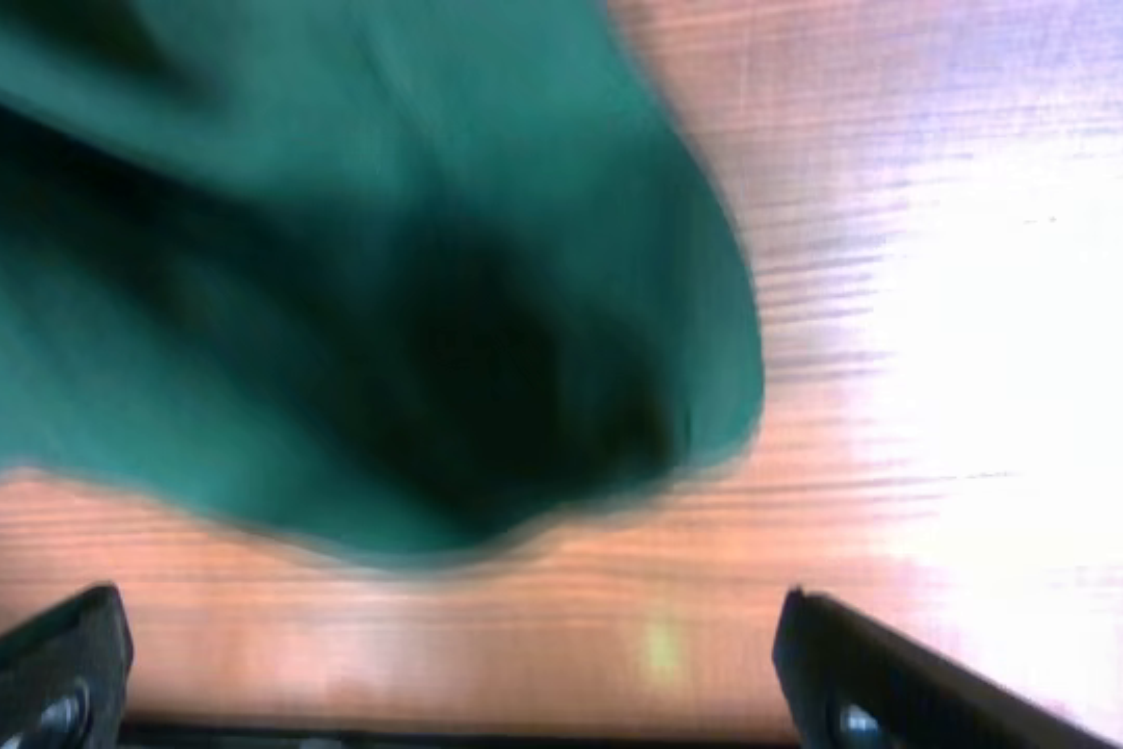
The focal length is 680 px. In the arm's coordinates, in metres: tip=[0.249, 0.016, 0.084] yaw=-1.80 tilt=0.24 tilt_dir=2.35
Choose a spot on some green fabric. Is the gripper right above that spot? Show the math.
Green fabric: at (273, 261)
Where the gripper would land: (518, 292)
Offset right in the picture ≈ -0.064 m
Offset up in the picture ≈ 0.003 m
Picture right, in the arm's axes = (cos(yaw), sin(yaw)) = (cos(-1.80), sin(-1.80)) = (-0.227, -0.974)
Picture up, in the arm's axes = (-sin(yaw), cos(yaw)) = (0.974, -0.227)
Move = offset right × picture right + offset up × picture up = -0.064 × (-0.227, -0.974) + 0.003 × (0.974, -0.227) = (0.017, 0.062) m
Target = tip + move = (0.249, 0.016) + (0.017, 0.062) = (0.266, 0.078) m
Length of the move = √(0.017² + 0.062²) = 0.064 m
Lined up (within 0.02 m)? 0.064 ≥ 0.02, so no
